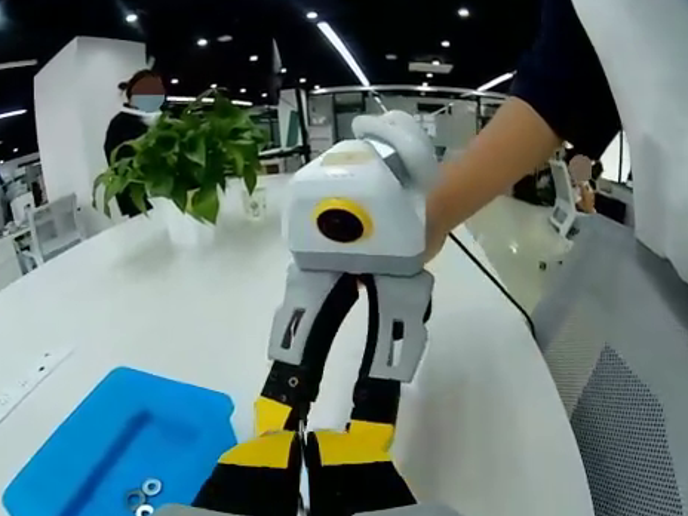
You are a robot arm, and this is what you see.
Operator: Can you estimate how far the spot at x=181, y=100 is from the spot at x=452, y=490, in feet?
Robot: roughly 18.1 feet
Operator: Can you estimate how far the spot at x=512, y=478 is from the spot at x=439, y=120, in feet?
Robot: roughly 20.3 feet
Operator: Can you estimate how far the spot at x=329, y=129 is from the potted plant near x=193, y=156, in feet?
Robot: roughly 17.8 feet
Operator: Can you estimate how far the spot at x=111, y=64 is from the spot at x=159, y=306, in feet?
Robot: roughly 11.3 feet
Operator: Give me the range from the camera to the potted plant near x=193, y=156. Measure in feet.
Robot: roughly 1.6 feet
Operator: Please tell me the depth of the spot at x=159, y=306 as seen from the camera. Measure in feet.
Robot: roughly 1.3 feet
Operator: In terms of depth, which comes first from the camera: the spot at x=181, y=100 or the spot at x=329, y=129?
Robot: the spot at x=181, y=100
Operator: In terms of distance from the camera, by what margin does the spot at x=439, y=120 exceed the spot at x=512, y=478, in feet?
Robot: roughly 17.2 feet
